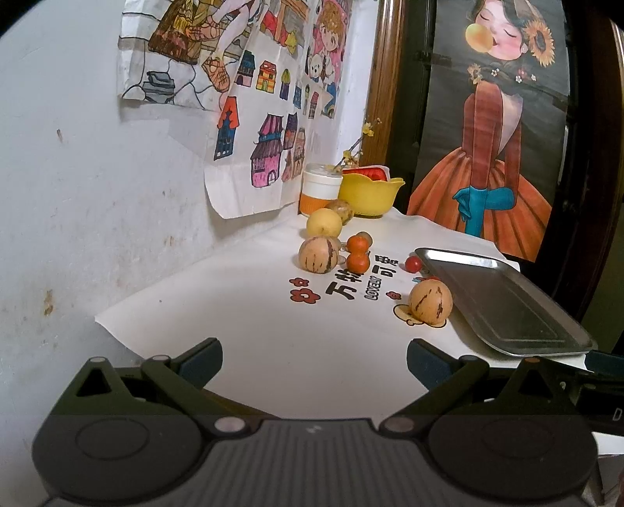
Prompt: From the camera, how far is the point at (380, 190)?
Response: 0.622 meters

Prompt: From the viewpoint of this shot, is the point at (412, 422) under 0.025 meters away? Return a boolean.
Response: False

Prompt: Quick one: depth of the point at (148, 285)?
Response: 0.254 meters

Prompt: In this picture, how far from the camera is the point at (327, 156)?
Response: 0.734 meters

